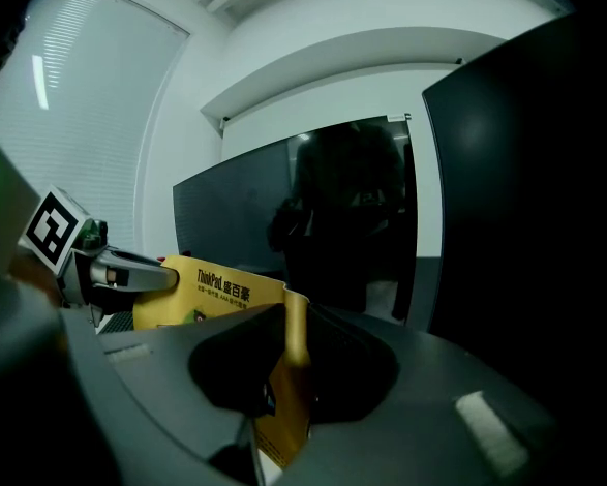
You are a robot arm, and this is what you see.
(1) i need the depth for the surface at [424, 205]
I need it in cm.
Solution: around 41.2 centimeters
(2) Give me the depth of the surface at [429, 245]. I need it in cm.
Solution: around 41.9 centimeters
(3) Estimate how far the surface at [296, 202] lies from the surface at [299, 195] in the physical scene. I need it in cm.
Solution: around 1.0 centimeters
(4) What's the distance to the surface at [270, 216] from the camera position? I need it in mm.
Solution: around 247 millimeters
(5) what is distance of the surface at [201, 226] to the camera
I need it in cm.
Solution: around 34.5 centimeters
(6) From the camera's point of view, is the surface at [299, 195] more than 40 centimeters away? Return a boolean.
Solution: false
